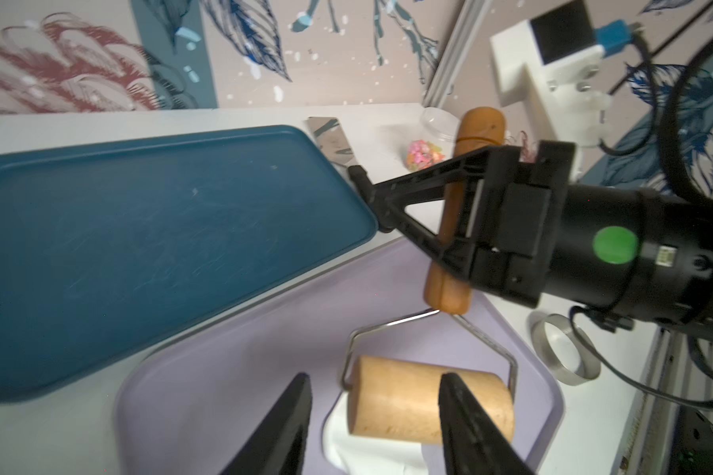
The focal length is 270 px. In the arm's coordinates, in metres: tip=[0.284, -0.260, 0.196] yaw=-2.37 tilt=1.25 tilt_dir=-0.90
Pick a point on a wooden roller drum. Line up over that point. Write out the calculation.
Wooden roller drum: at (411, 402)
Spot straight below the gripper: (310, 453)
Gap right in the picture ≈ 0.036 m
Gap up in the picture ≈ 0.008 m
Picture right, in the arm's axes = (cos(yaw), sin(yaw)) = (cos(-2.37), sin(-2.37)) = (-0.717, -0.697)
Picture up, in the arm's axes = (-sin(yaw), cos(yaw)) = (0.697, -0.717)
Move = gap right × picture right + gap up × picture up = 0.036 × (-0.717, -0.697) + 0.008 × (0.697, -0.717) = (-0.020, -0.031) m
New position = tip + move = (0.284, -0.260) + (-0.020, -0.031) = (0.264, -0.291) m
Distance to move = √((-0.020)² + (-0.031)²) = 0.037 m
Lined up before moving (within 0.02 m)? 0.037 ≥ 0.02, so no
